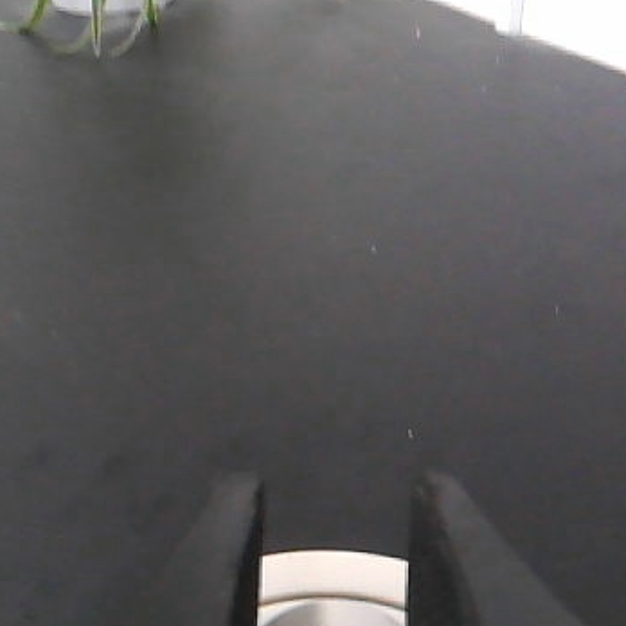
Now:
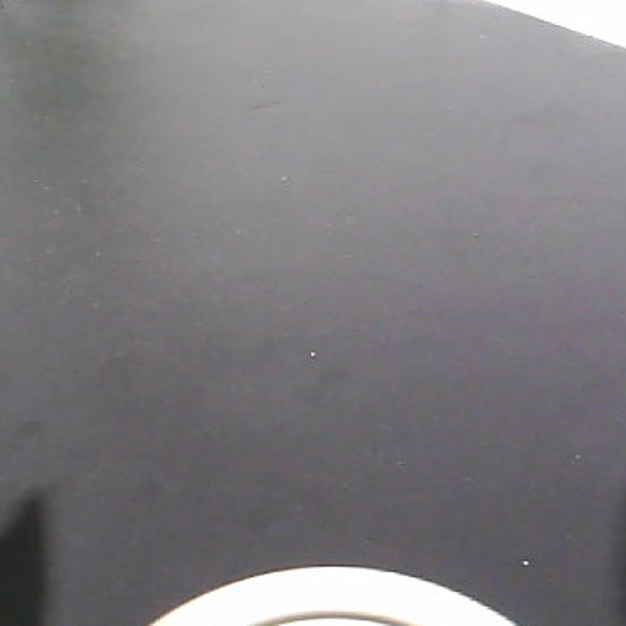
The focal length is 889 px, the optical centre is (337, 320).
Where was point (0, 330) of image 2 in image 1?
[131, 407]
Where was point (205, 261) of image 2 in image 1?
[307, 337]
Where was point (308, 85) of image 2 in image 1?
[391, 146]
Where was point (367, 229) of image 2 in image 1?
[454, 302]
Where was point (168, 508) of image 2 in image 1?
hidden
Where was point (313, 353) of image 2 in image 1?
[411, 432]
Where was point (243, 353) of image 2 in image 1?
[347, 432]
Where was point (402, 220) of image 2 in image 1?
[486, 292]
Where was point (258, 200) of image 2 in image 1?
[351, 272]
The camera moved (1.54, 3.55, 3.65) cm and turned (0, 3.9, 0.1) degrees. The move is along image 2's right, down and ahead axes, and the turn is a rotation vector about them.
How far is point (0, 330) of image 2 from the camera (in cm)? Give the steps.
Match in image 1: (131, 407)
Lens distortion: small
Corrected for the turn = (131, 407) rotated by (0, -3.9, -0.1) degrees = (66, 409)
Shift in y = 409 - 330 = 79 px
Pixels from centre = 409 - 320 = 89 px
Depth = (focal length * move down - pixels from centre * move ahead) / shift = (889 * 3.55 - 89 * 3.65) / 79 = (3155.95 - 324.85) / 79 = 2831.1 / 79 = 35.8 cm
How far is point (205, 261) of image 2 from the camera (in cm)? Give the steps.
Match in image 1: (307, 337)
Lens distortion: small
Corrected for the turn = (307, 337) rotated by (0, -3.9, -0.1) degrees = (246, 337)
Shift in y = 337 - 261 = 76 px
Pixels from centre = 337 - 320 = 17 px
Depth = (focal length * move down - pixels from centre * move ahead) / shift = (889 * 3.55 - 17 * 3.65) / 76 = (3155.95 - 62.05) / 76 = 3093.9 / 76 = 40.7 cm
